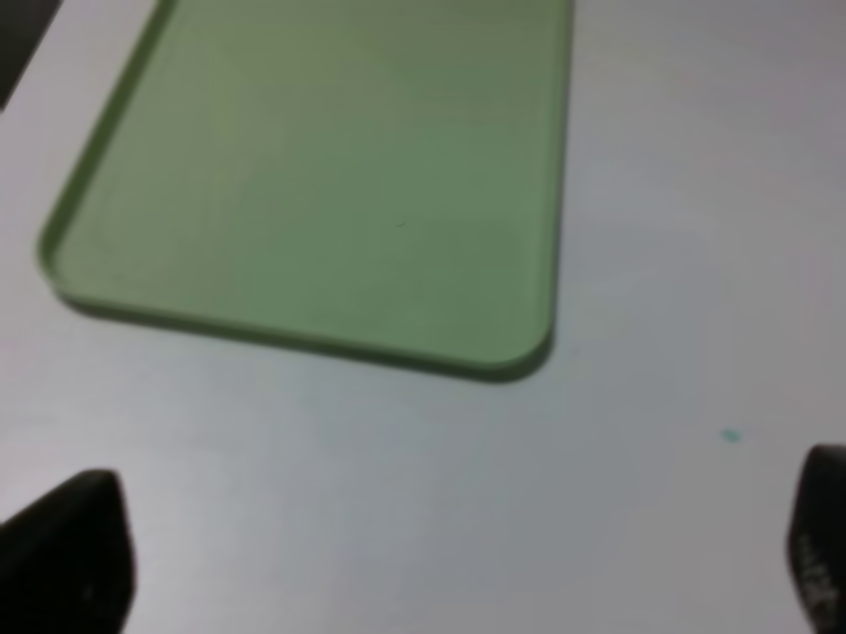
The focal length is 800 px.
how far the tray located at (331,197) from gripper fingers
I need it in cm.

The fingertips are 35.1 centimetres from the tray located at (331,197).

